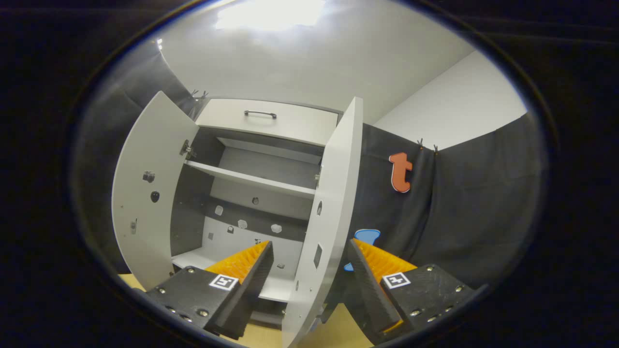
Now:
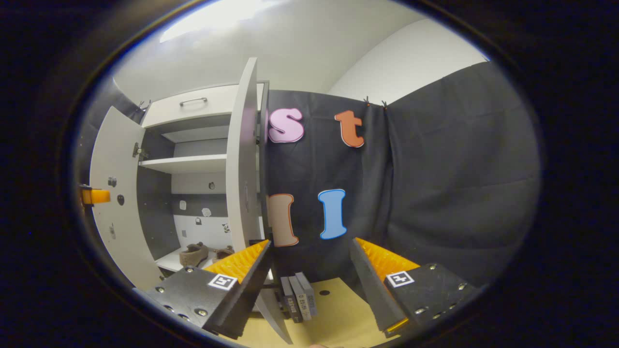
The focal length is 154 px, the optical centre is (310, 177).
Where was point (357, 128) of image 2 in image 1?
[407, 173]
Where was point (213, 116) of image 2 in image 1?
[281, 138]
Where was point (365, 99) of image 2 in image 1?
[419, 142]
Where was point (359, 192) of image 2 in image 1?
[392, 235]
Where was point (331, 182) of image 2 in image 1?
[371, 222]
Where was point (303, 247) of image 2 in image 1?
hidden
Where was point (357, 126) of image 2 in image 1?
[407, 171]
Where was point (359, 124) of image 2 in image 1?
[409, 169]
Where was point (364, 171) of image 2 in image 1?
[402, 216]
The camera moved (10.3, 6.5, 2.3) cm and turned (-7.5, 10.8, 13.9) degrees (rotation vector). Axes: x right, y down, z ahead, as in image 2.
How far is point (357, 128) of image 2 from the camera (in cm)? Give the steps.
In image 1: (407, 173)
Lens distortion: too large to triangulate
Depth ≈ 82.8 cm
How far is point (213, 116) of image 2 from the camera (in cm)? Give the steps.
In image 1: (281, 138)
Lens distortion: too large to triangulate
Depth ≈ 38.5 cm
